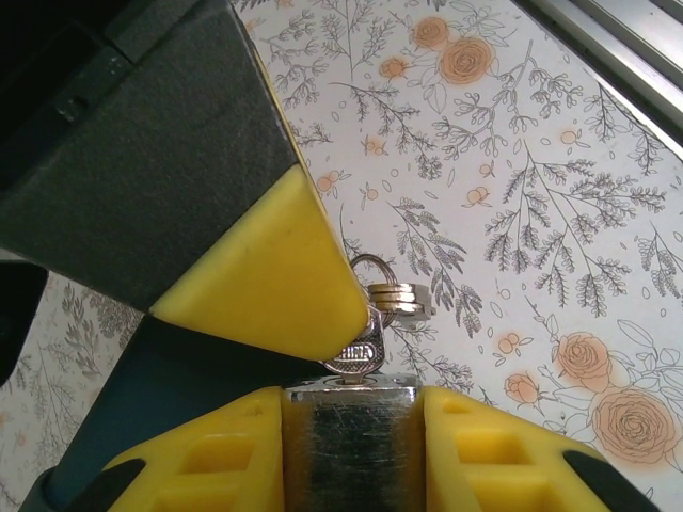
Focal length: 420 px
Estimate depth: point (404, 69).
A: 32.4 cm
B: 9.3 cm
C: 17.4 cm
A
Which is more close to camera, the padlock at pixel (349, 443) or point (541, 346)?
A: the padlock at pixel (349, 443)
B: point (541, 346)
A
So which is further, the key at pixel (361, 356) or point (219, 227)?
A: the key at pixel (361, 356)
B: point (219, 227)
A
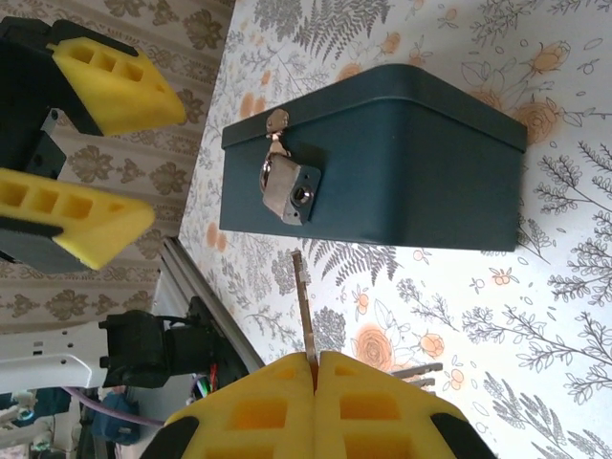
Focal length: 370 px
Estimate depth: the box at pixel (402, 162).
A: 5.0 cm
B: 15.6 cm
C: 27.5 cm
D: 8.8 cm
B
Which is more close to camera, point (256, 316) or point (448, 24)?
A: point (448, 24)
B: point (256, 316)
A
So which is further, point (430, 286) or point (27, 55)?
A: point (27, 55)
B: point (430, 286)
B
